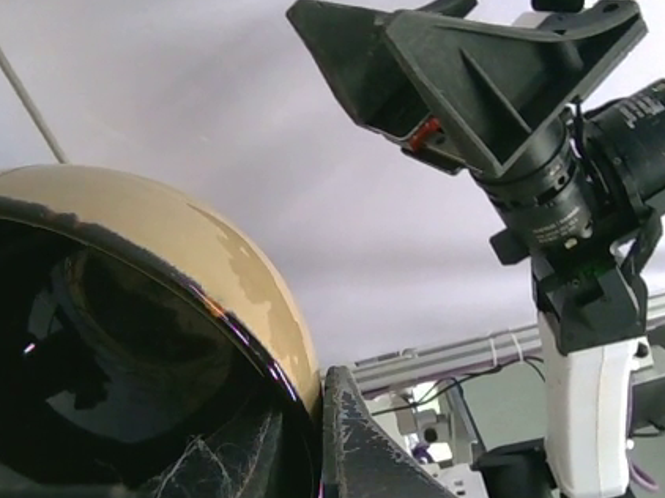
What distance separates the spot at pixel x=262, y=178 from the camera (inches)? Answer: About 25.2 in.
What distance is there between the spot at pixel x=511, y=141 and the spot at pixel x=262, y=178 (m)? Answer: About 0.396 m.
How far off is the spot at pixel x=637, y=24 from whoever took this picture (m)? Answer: About 0.280 m.
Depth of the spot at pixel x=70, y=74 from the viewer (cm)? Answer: About 53.2 cm.
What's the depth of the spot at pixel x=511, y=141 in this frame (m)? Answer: About 0.277 m.
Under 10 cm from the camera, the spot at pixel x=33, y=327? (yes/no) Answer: No.
